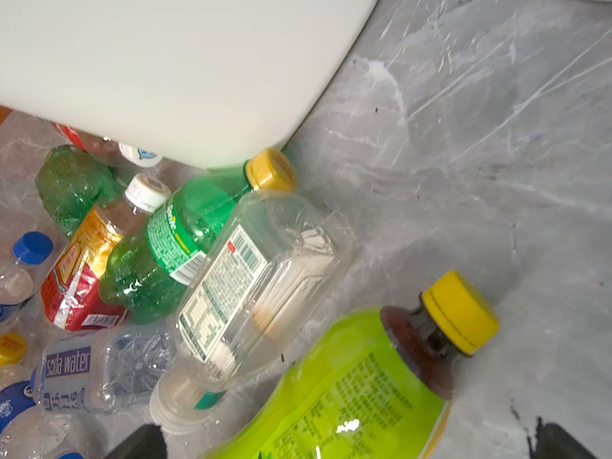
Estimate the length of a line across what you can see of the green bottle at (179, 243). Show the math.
Actual span: about 15.0 cm
Edges: (119, 304), (275, 148)
Span in the image = sqrt((275 - 119)^2 + (304 - 148)^2) = 221 px
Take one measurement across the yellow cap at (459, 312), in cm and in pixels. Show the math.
Actual span: about 2.1 cm
Edges: (440, 329), (481, 295)
Span in the image = sqrt((481 - 440)^2 + (329 - 295)^2) = 53 px
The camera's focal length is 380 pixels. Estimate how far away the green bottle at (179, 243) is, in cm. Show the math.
Distance = focal length * actual span / span in the image = 380 * 15.0 / 221 = 25.8 cm
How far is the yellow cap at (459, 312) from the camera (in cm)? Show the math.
Distance = focal length * actual span / span in the image = 380 * 2.1 / 53 = 15.1 cm
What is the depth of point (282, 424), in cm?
15.8
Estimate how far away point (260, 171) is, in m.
0.223
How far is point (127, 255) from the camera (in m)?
0.254
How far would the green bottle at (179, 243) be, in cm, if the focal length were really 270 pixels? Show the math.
Distance = focal length * actual span / span in the image = 270 * 15.0 / 221 = 18.3 cm
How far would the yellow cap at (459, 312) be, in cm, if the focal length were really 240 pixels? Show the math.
Distance = focal length * actual span / span in the image = 240 * 2.1 / 53 = 9.5 cm
